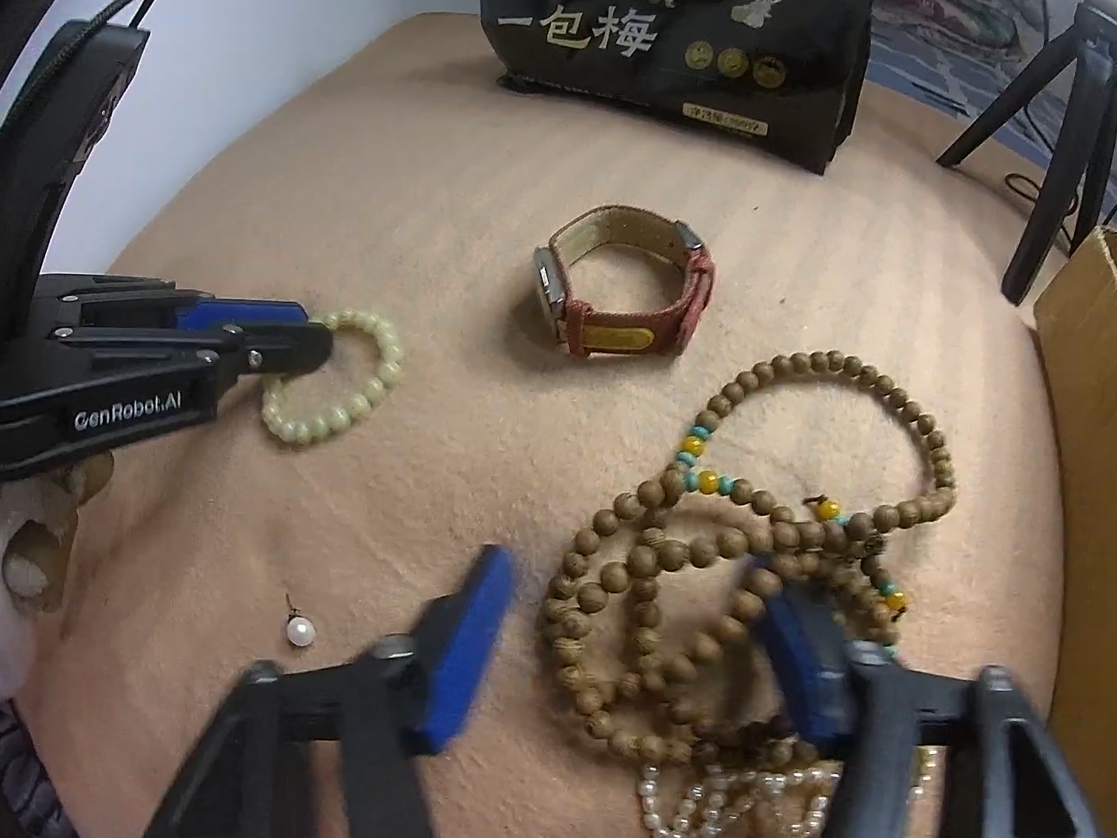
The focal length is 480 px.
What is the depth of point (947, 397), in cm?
14.2
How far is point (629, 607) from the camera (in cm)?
11.2
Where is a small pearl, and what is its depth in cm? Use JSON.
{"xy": [301, 632], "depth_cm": 10.3}
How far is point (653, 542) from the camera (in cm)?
11.6
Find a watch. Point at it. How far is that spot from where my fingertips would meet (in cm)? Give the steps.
Where the fingertips would meet: at (627, 563), depth ≈ 12.9 cm
Watch: at (587, 330), depth ≈ 13.7 cm
Forward = object depth - fingertip depth = 13.7 - 12.9 = 0.8 cm
Right of the fingertips ≈ -1.2 cm
Down from the fingertips ≈ -6.6 cm
Straight-line distance = √(forward² + right² + down²) = √(0.8² + (-1.2)² + (-6.6)²) = 6.8 cm
